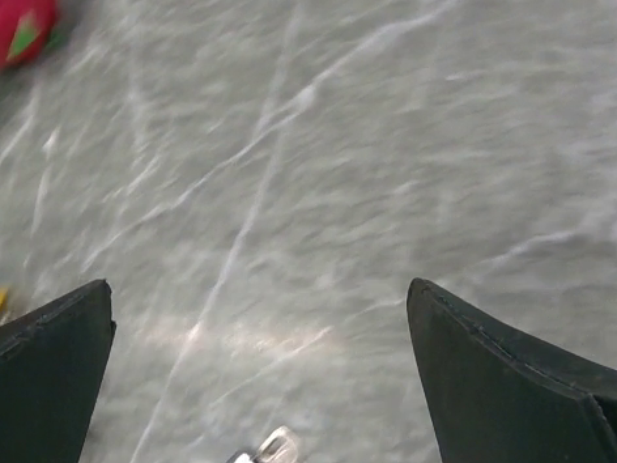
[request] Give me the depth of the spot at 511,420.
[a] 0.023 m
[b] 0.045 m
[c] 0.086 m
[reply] c
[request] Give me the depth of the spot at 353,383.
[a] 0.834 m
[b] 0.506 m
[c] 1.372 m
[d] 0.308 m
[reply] d
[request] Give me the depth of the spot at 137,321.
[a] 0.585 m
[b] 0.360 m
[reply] b
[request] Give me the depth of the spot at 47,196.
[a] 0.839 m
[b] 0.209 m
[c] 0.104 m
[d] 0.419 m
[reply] d
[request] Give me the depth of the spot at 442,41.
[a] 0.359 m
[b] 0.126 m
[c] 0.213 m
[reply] a
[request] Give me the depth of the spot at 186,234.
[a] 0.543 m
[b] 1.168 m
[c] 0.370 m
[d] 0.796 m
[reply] c
